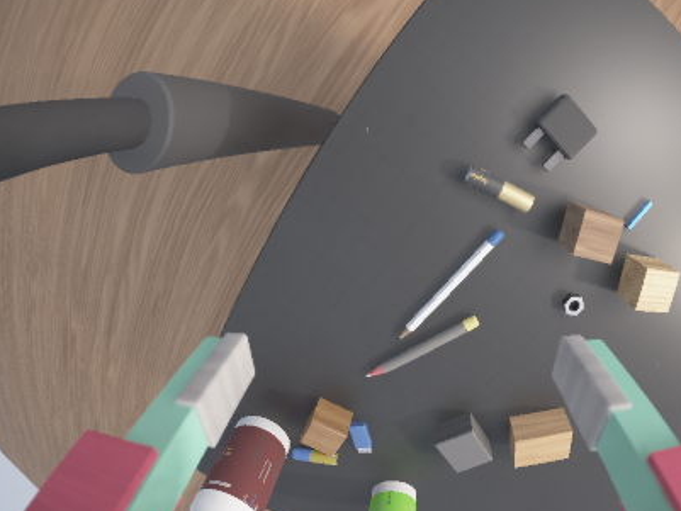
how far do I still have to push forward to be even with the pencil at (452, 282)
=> 163 millimeters
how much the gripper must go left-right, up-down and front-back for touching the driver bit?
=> Right: 189 millimeters, up: 25 millimeters and forward: 157 millimeters
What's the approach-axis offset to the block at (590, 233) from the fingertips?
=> 132 millimeters
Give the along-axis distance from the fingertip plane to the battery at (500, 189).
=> 154 millimeters
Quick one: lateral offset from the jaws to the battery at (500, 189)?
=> Right: 67 millimeters
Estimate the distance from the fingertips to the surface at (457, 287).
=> 181 millimeters
